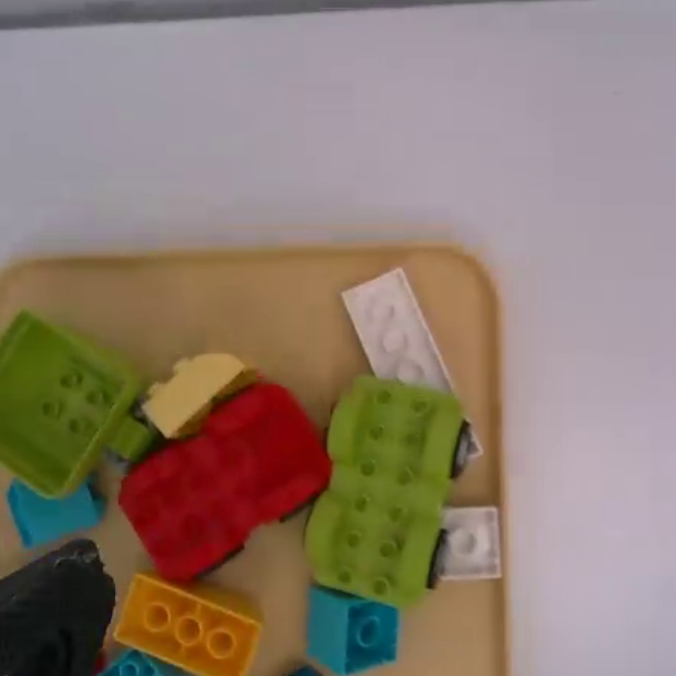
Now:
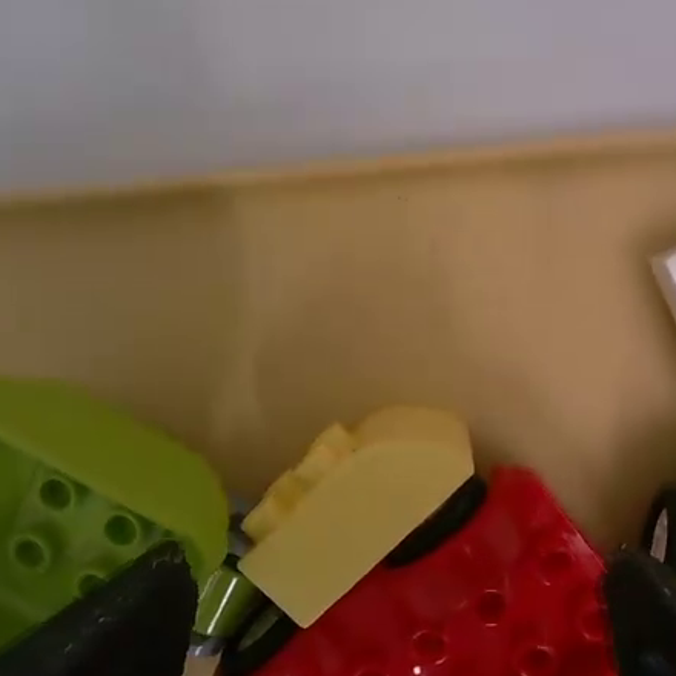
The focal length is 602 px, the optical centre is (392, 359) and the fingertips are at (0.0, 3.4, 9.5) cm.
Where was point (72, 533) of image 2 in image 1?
[70, 399]
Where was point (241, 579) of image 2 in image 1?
[144, 430]
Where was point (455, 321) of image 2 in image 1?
[262, 320]
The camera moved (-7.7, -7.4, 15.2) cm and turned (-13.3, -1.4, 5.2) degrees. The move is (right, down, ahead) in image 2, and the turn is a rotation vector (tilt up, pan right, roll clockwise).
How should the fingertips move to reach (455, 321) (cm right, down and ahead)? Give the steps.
In image 1: (262, 320)
Lens distortion: small
Without the rotation = (262, 320) rotated by (13.3, 1.4, -5.2) degrees = (263, 188)
Disparity in x = 263 - 455 = -192 px
Pixels from centre = 263 - 392 = -129 px
Depth = (focal length * move right - pixels from centre * move ahead) / disparity = (602 * (-7.7) - (-129) * 15.2) / (-192) = (-4635.4 - (-1960.8)) / (-192) = -2674.6 / (-192) = 13.9 cm
Right of the camera = (x - centre x) * depth / focal length = (455 - 392) * 13.9 / 602 = 1.5 cm
Down from the camera = (y - centre y) * depth / focal length = (321 - 359) * 13.9 / 602 = -0.9 cm
Offset = (right, down, depth) - fingertips = (1.5, -0.9, 13.9) - (0.0, 3.4, 9.5) = (1.5, -4.3, 4.4) cm
Would the fingertips close on that exact spot? no
